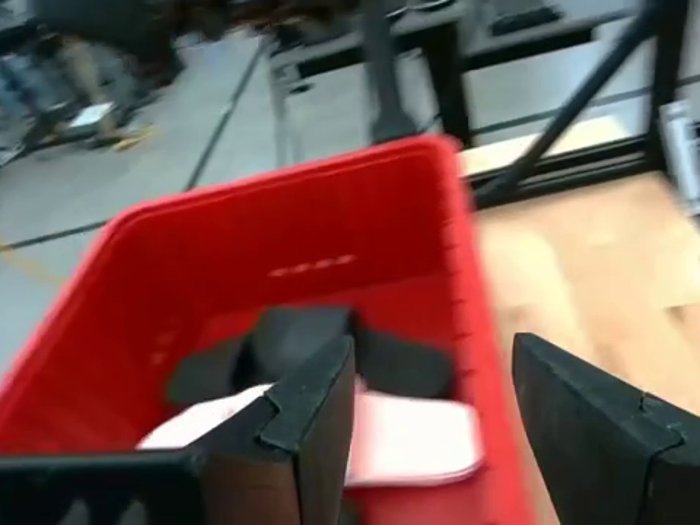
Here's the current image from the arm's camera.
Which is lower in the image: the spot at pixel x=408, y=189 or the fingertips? the fingertips
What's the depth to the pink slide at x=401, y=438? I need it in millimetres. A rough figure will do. 455
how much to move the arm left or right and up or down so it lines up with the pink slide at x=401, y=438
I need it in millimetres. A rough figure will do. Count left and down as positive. +0, +255
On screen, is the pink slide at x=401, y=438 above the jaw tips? no
